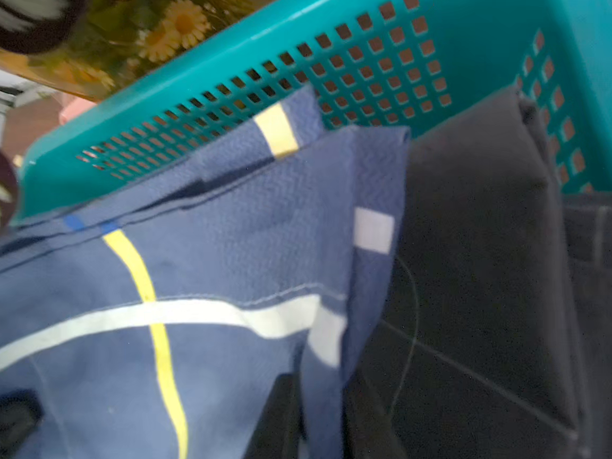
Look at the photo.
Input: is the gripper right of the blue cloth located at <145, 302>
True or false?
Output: true
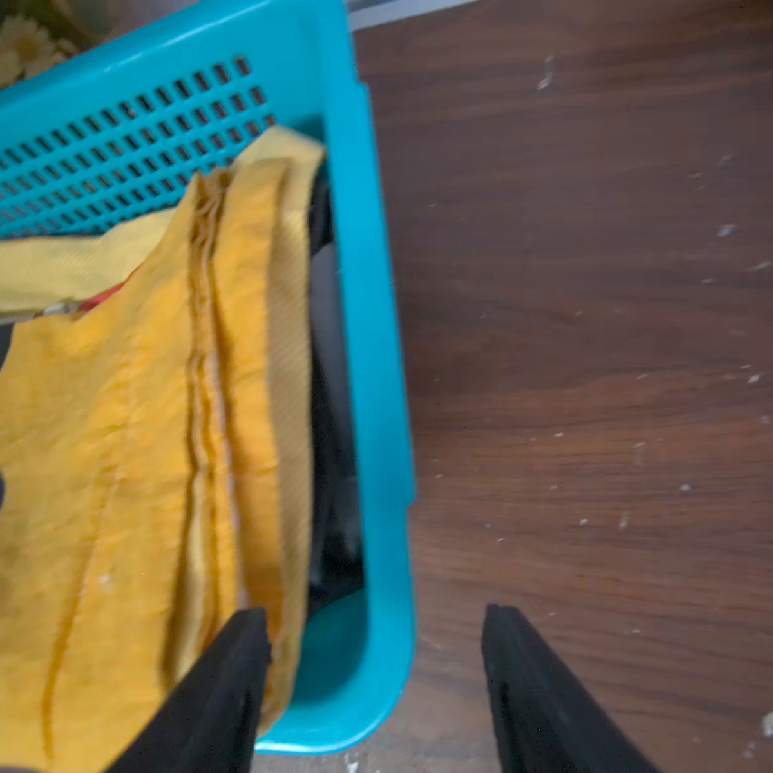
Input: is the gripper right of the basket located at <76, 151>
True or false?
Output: true
